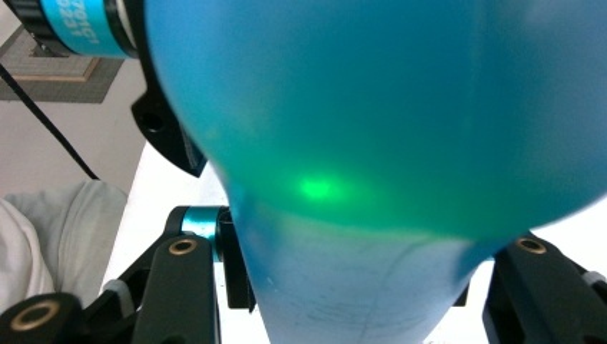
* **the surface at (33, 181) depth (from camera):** 39.1 inches
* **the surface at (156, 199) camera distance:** 11.2 inches
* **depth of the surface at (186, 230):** 3.4 inches
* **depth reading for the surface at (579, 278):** 2.5 inches
